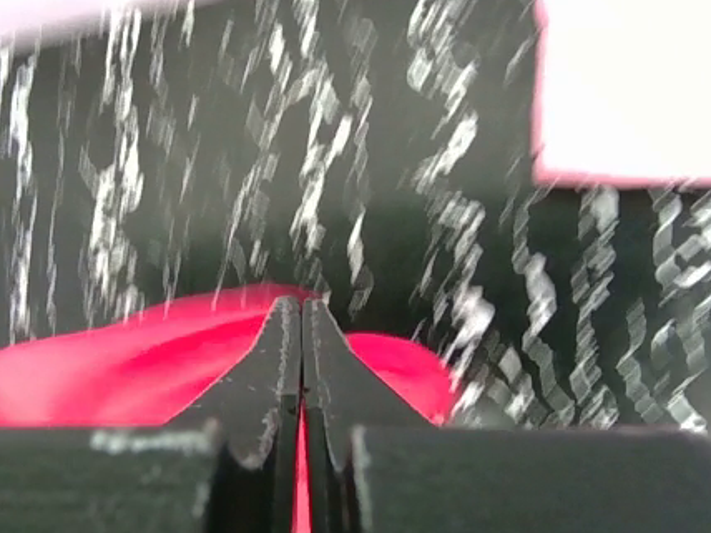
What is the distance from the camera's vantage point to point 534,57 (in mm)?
548

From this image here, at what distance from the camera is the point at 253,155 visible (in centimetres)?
60.2

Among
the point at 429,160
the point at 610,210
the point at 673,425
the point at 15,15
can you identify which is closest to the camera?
the point at 673,425

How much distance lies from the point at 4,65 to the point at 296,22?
36.2 centimetres

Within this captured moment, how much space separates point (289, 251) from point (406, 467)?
0.54 metres

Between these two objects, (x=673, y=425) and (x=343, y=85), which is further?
(x=343, y=85)

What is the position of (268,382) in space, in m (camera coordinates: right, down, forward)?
(-0.013, 0.017, 0.097)

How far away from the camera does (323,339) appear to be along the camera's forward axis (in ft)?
0.37

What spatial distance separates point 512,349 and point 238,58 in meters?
0.38

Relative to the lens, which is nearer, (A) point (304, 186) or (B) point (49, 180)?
(A) point (304, 186)

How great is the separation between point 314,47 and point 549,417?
0.38m

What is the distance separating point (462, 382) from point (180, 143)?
0.35 m

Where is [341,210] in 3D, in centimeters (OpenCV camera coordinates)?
(-1.3, -5.0, 57.0)

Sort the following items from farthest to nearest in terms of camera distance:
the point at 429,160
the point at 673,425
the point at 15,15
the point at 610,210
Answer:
the point at 15,15 > the point at 429,160 > the point at 610,210 > the point at 673,425

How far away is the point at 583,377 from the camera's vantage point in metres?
0.50

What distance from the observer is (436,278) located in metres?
0.54

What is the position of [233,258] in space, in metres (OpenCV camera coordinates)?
(-0.112, -0.008, 0.589)

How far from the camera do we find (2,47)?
2.327ft

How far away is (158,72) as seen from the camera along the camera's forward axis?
649mm

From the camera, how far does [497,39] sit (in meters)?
0.56

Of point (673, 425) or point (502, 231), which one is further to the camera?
point (502, 231)

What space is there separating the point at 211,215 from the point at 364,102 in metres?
0.18

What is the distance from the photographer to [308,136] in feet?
1.94
